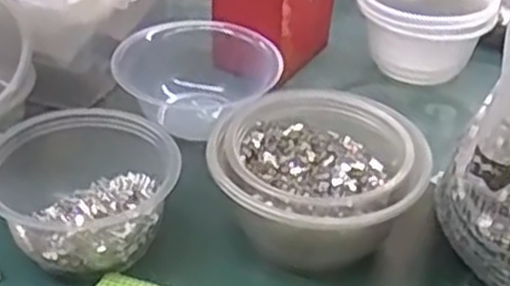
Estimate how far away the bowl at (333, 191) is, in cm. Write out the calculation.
Edges: (208, 171), (432, 171)
Real size ~ 14.5 cm
Size in the image = 432 - 208 = 224 px
Focal length ~ 800 px
Depth = focal length * real size / size in the image = 800 * 14.5 / 224 = 51.8 cm
